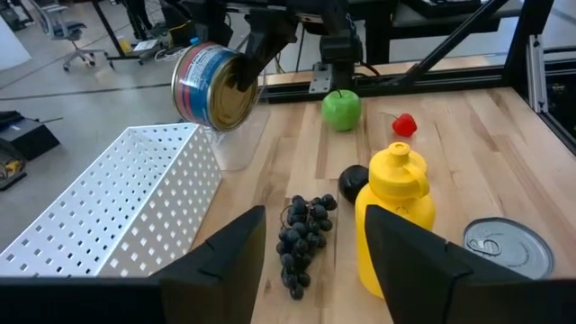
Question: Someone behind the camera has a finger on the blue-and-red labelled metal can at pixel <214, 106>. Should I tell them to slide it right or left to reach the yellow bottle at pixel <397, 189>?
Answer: right

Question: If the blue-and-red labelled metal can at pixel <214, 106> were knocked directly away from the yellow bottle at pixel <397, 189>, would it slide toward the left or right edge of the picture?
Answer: left

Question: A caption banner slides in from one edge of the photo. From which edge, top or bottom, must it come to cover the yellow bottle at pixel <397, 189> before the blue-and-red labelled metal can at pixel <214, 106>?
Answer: bottom

